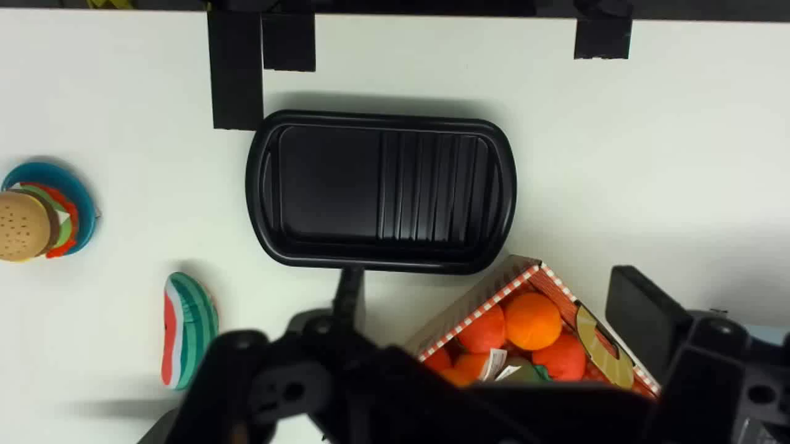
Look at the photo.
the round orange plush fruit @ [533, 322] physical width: 5cm
